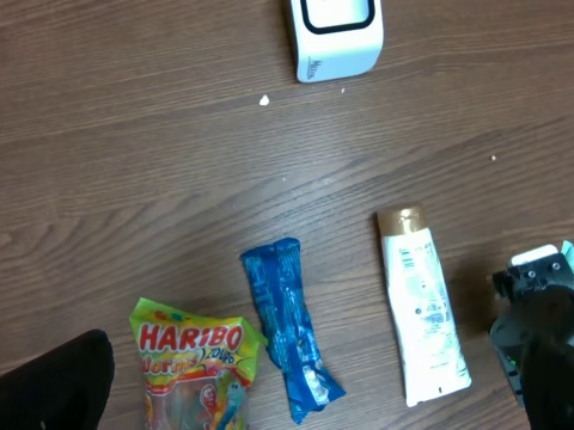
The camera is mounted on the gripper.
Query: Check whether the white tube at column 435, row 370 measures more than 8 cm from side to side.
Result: Nope.
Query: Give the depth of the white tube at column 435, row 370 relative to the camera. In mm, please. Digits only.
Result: 412
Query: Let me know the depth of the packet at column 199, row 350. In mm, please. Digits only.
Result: 363
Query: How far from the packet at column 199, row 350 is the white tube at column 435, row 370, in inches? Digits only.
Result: 9.7
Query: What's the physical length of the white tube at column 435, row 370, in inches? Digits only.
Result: 8.3
